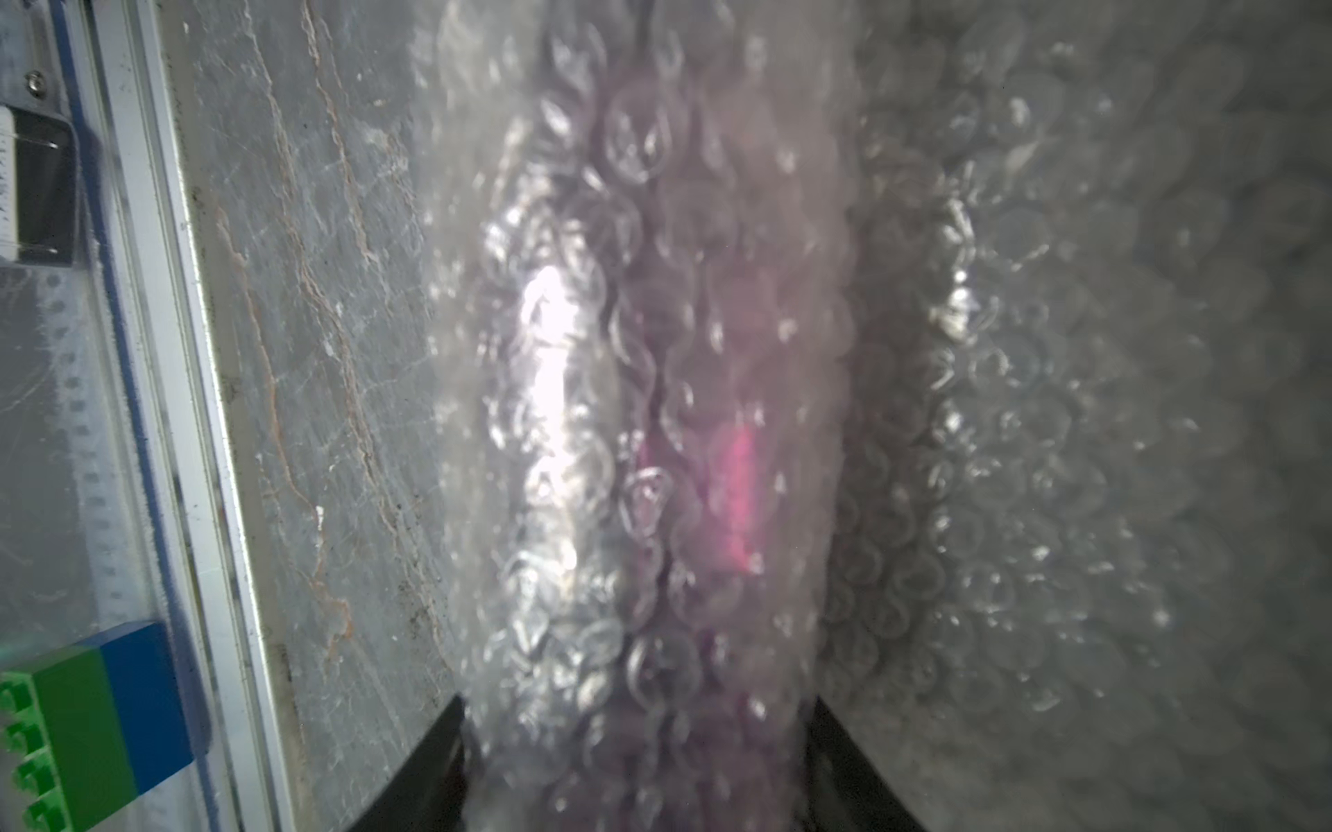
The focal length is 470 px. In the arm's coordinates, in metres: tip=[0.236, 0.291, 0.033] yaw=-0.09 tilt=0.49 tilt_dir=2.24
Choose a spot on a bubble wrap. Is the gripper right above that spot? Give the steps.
Bubble wrap: pixel (1075, 668)
Going straight down, the gripper lands at: (685, 612)
Offset right in the picture: about 0.079 m
Offset up in the picture: about 0.006 m (as if seen from straight overhead; perspective puts the point's pixel below the landing spot)
Picture right, in the arm's axes = (cos(yaw), sin(yaw)) = (cos(-0.09), sin(-0.09)) = (0.996, -0.090)
Picture up, in the arm's axes = (-sin(yaw), cos(yaw)) = (0.090, 0.996)
Move = offset right * picture right + offset up * picture up = 0.079 * (0.996, -0.090) + 0.006 * (0.090, 0.996) = (0.079, -0.001) m
Goal = tip + move = (0.236, 0.291) + (0.079, -0.001) = (0.315, 0.290) m
Distance to move = sqrt(0.079^2 + (-0.001)^2) = 0.079 m
Lined up (within 0.02 m)? 0.079 >= 0.02, so no
